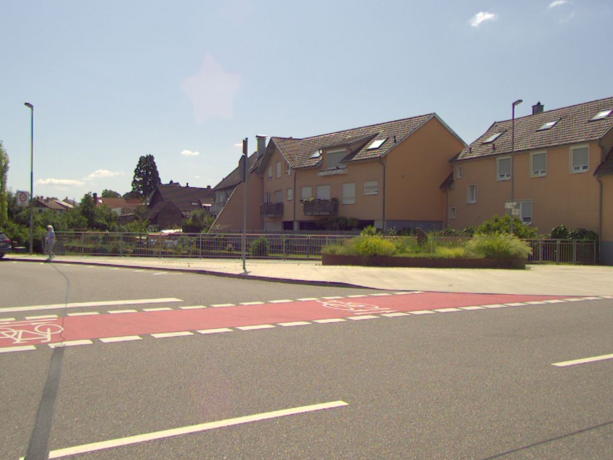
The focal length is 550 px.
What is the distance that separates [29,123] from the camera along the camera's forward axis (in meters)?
29.1

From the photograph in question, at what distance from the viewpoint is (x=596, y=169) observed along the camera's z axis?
3243 cm

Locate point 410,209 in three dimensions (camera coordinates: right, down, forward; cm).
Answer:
(757, -149, 4206)

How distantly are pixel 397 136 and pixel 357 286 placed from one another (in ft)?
97.7

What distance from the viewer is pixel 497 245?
1994 centimetres

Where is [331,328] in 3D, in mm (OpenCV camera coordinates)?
(332, 1370, 8011)

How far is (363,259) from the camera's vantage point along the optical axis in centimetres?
1969

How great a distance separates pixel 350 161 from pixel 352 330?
36.3m

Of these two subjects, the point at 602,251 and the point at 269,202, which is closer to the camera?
the point at 602,251

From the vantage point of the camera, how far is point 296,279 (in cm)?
1477

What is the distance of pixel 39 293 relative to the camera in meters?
10.7

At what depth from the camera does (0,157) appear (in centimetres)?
3246

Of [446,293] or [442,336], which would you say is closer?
[442,336]

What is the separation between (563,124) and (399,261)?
22.0m

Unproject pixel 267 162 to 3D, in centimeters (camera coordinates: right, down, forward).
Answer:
(-406, -660, 5552)

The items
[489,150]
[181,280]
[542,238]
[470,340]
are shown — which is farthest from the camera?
[489,150]

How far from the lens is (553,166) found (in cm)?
3502

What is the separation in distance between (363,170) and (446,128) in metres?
6.97

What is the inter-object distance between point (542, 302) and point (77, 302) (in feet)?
29.5

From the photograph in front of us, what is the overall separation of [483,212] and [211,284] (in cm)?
2998

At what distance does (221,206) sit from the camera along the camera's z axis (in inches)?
2185

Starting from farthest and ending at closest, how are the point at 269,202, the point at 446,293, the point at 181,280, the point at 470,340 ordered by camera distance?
1. the point at 269,202
2. the point at 181,280
3. the point at 446,293
4. the point at 470,340

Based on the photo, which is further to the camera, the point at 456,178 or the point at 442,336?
the point at 456,178
